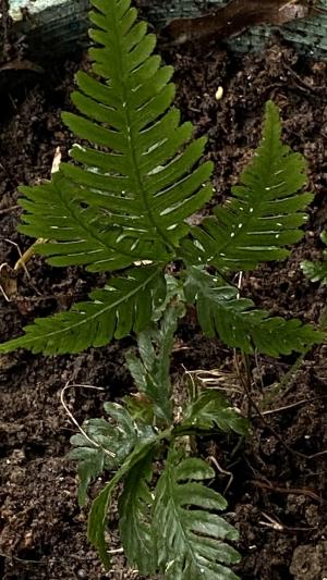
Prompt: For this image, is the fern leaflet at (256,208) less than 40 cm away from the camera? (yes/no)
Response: No

